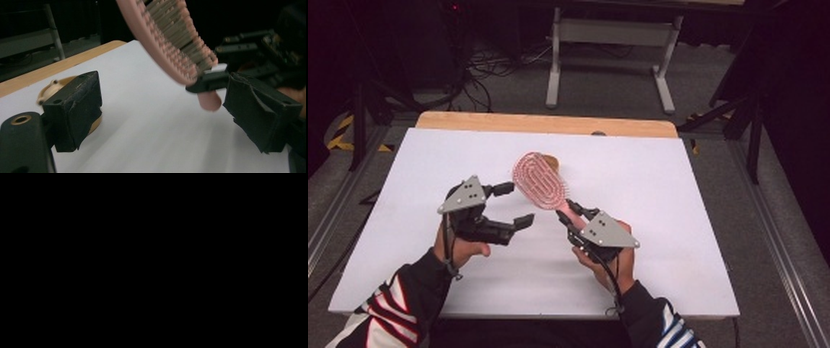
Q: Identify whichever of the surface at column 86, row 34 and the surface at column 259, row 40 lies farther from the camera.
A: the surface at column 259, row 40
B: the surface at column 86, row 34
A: B
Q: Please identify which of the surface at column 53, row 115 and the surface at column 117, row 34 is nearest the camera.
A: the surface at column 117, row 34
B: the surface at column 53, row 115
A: B
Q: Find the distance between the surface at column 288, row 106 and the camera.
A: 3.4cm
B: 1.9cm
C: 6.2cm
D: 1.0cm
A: C
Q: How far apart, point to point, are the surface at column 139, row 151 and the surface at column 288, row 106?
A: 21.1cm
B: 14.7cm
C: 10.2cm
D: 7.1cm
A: A
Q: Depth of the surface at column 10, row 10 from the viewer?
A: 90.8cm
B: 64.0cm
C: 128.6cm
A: C
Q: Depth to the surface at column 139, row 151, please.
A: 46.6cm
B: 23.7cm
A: B
